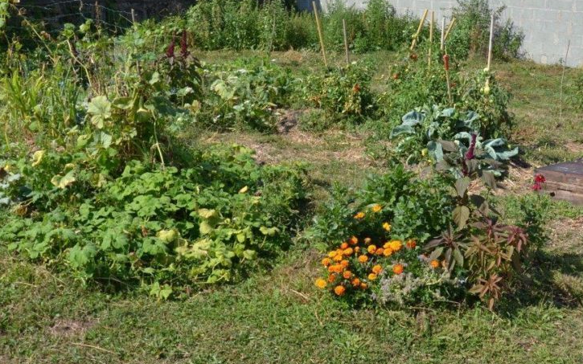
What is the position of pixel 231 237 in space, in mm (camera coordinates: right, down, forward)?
(-379, 348, 4696)

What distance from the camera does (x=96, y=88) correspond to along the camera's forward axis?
19.0ft

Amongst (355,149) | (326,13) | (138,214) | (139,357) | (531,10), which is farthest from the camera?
(326,13)

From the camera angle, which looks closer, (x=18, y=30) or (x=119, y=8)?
(x=18, y=30)

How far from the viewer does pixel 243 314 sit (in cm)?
409

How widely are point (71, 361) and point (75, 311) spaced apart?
0.47 meters

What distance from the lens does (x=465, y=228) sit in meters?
4.17

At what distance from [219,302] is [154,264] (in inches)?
19.7

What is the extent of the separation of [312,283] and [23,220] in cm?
192

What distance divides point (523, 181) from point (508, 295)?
2.22m

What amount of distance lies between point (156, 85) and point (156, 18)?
379 inches

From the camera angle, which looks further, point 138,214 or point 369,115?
point 369,115

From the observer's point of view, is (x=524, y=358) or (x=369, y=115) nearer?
(x=524, y=358)

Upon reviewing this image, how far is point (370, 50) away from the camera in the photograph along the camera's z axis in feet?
43.7

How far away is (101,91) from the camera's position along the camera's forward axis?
577 cm

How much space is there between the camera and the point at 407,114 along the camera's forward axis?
681cm

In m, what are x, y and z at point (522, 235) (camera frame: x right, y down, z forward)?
(1.24, 0.28, 4.00)

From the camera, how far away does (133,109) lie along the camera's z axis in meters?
5.03

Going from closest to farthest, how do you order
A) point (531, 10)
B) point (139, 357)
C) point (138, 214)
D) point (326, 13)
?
point (139, 357), point (138, 214), point (531, 10), point (326, 13)

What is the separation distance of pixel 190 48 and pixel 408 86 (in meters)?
2.63

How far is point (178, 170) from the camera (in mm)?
5247

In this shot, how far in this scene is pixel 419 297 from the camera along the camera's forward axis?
412cm

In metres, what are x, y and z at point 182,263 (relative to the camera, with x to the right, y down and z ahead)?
(-0.65, 0.49, 4.47)
